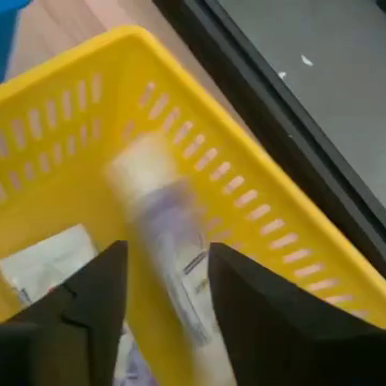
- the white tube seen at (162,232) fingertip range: 0.03 m
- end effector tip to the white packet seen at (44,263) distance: 0.05 m
